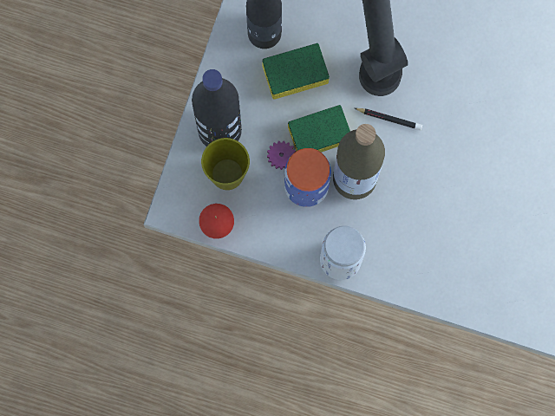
**Depth estimate for the jar near (307, 177), please.
A) 2.3 m
B) 4.6 m**
A) 2.3 m

**Say the depth of the cup near (225, 163).
A) 3.6 m
B) 2.4 m**
B) 2.4 m

**How far back from the lens is the spot at (181, 104)?
A) 7.0 m
B) 0.8 m
C) 3.4 m
D) 1.6 m**
C) 3.4 m

**Could you figure out which of the pencil near (390, 119) and the spot at (216, 3) is farther away?
A) the spot at (216, 3)
B) the pencil near (390, 119)**
A) the spot at (216, 3)

**How far off is the cup near (225, 163) from the jar near (307, 177)?
A) 0.5 m
B) 0.2 m
C) 0.3 m
D) 0.8 m**
B) 0.2 m

